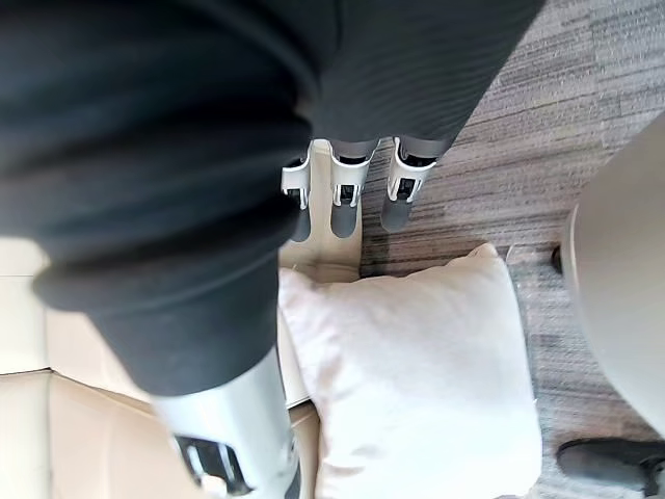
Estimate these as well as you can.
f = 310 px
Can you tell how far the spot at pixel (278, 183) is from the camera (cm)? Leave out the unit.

6.2

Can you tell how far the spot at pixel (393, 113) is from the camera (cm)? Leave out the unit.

8.1

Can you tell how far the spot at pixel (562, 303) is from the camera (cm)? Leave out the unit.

47.3

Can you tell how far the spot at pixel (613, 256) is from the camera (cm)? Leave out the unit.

17.6

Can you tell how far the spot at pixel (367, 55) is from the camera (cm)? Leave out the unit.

6.2

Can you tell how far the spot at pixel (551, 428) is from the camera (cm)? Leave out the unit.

48.1

